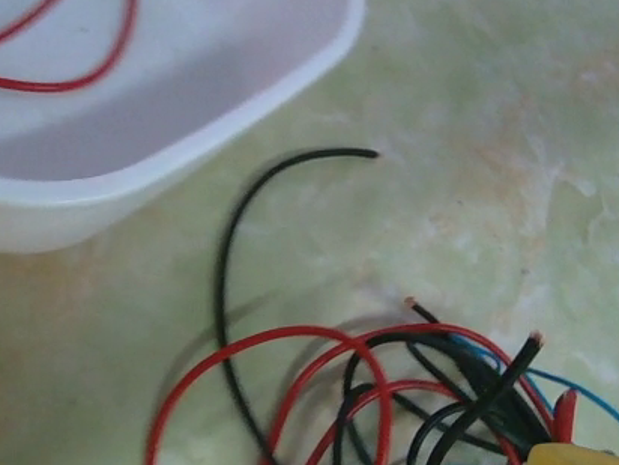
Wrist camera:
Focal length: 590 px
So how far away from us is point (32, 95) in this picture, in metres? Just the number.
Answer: 0.194
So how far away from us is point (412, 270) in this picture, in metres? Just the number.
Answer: 0.244
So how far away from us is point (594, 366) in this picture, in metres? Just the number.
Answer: 0.268
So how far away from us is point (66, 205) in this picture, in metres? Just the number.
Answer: 0.123
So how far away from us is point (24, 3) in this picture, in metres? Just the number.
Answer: 0.206
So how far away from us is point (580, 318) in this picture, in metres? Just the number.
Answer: 0.276
